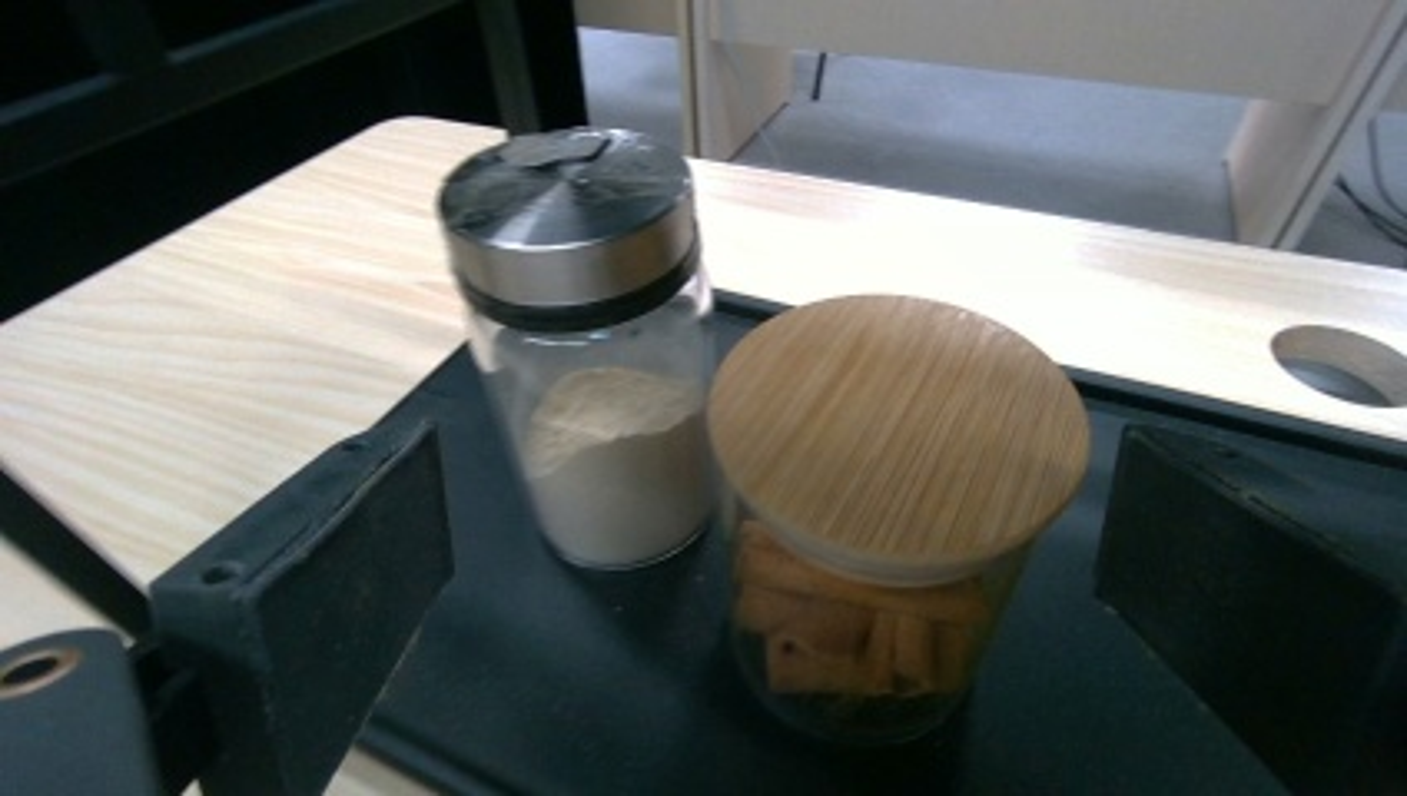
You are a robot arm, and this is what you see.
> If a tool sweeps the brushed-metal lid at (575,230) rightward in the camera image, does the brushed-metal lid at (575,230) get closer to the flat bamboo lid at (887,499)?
yes
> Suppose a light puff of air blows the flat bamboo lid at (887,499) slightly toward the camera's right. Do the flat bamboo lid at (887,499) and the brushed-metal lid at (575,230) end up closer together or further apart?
further apart
